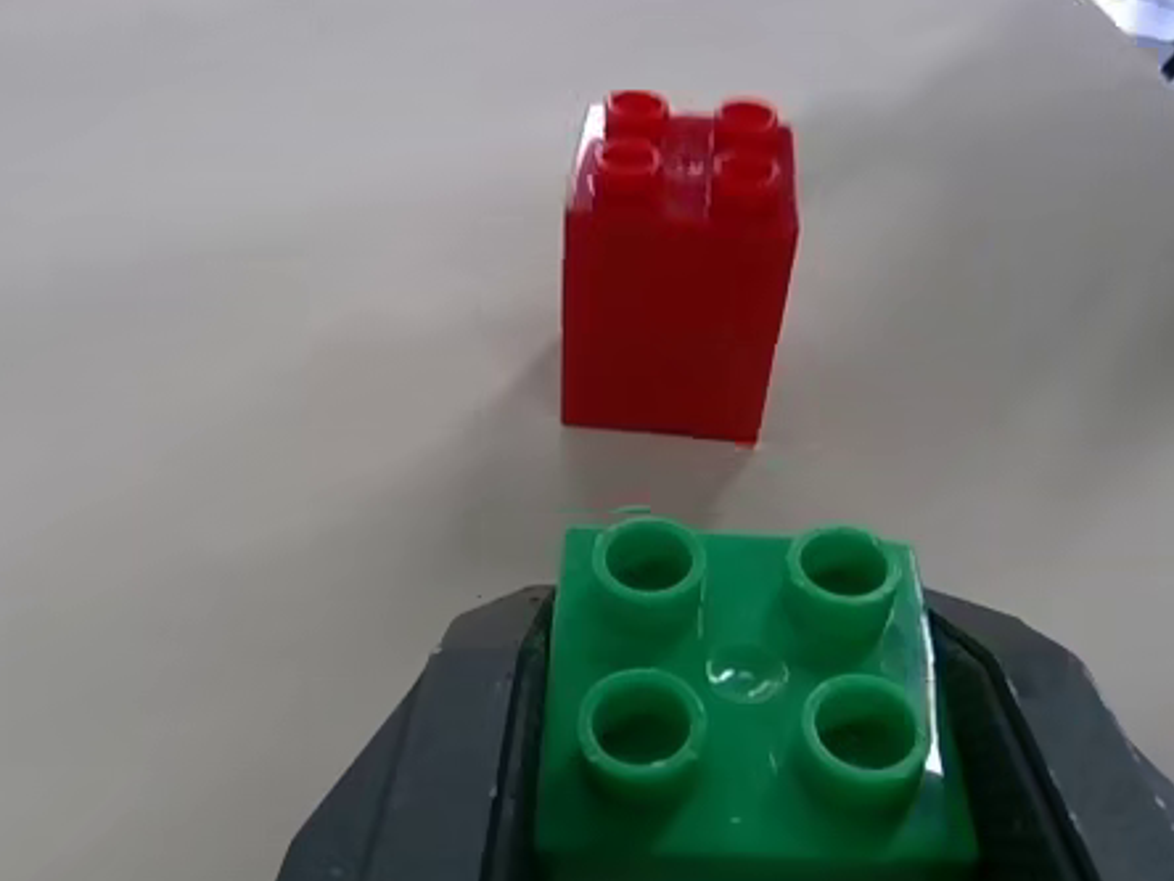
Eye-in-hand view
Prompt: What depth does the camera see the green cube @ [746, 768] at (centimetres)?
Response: 7.5

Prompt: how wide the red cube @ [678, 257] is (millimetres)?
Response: 32

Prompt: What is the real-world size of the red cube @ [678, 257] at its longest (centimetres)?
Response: 4.9

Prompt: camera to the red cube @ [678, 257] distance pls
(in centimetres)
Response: 14.7

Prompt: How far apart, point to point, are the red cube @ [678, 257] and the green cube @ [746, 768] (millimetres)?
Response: 92

